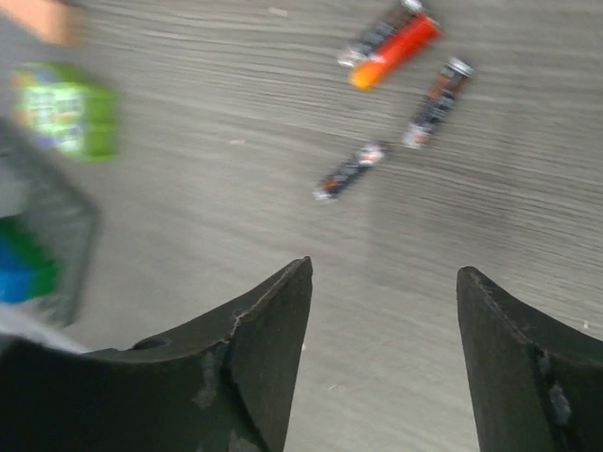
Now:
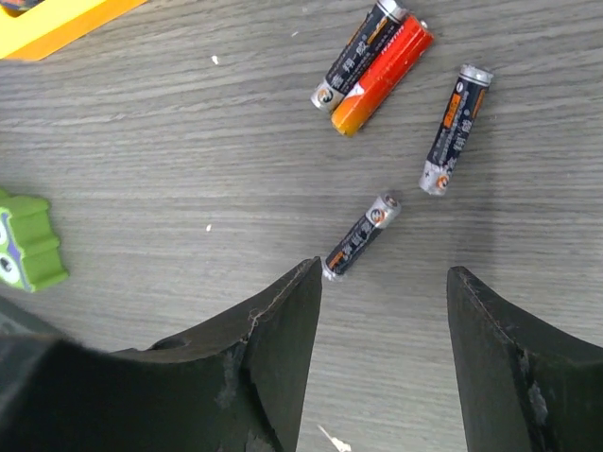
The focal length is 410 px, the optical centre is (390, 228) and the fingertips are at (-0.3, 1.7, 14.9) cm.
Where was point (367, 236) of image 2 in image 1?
[354, 169]
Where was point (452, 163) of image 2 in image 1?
[428, 126]
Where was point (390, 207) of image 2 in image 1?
[378, 150]
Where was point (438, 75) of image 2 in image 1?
[434, 60]
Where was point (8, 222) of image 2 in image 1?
[86, 100]
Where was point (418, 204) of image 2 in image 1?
[400, 155]
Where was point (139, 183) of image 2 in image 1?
[190, 94]
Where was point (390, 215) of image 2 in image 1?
[376, 156]
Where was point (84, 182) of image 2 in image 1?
[148, 83]
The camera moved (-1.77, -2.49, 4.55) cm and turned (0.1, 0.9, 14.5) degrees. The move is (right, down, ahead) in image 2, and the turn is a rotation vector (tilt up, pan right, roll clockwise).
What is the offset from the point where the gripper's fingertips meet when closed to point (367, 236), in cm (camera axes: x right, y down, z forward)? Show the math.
In image 1: (354, 169)
Lens distortion: small
Without the rotation = (354, 169) rotated by (-0.1, -0.9, -14.5) degrees = (334, 181)
Disparity in y = 181 − 236 = -55 px
Pixels from centre = 181 − 228 = -47 px
Depth = (focal length × move down − pixels from centre × move ahead) / disparity = (410 × (-2.49) − (-47) × 4.55) / (-55) = (-1020.9 − (-213.85)) / (-55) = -807.05 / (-55) = 14.7 cm
Right of the camera = (x − centre x) × depth / focal length = (367 − 390) × 14.7 / 410 = -0.8 cm
Down from the camera = (y − centre y) × depth / focal length = (236 − 228) × 14.7 / 410 = 0.3 cm
Offset = (right, down, depth) − fingertips = (-0.8, 0.3, 14.7) − (-0.3, 1.7, 14.9) = (-0.5, -1.4, -0.2) cm
Is that point where the fingertips would close? maybe
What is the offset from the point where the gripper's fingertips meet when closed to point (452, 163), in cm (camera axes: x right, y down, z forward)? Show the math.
In image 1: (428, 126)
Lens distortion: small
Without the rotation = (428, 126) rotated by (-0.1, -0.9, -14.5) degrees = (395, 121)
Disparity in x = 395 − 452 = -57 px
Pixels from centre = 395 − 390 = 5 px
Depth = (focal length × move right − pixels from centre × move ahead) / disparity = (410 × (-1.77) − 5 × 4.55) / (-57) = (-725.7 − 22.75) / (-57) = -748.45 / (-57) = 13.1 cm
Right of the camera = (x − centre x) × depth / focal length = (452 − 390) × 13.1 / 410 = 2.0 cm
Down from the camera = (y − centre y) × depth / focal length = (163 − 228) × 13.1 / 410 = -2.1 cm
Offset = (right, down, depth) − fingertips = (2.0, -2.1, 13.1) − (-0.3, 1.7, 14.9) = (2.3, -3.8, -1.8) cm
Is that point where the fingertips would close? no
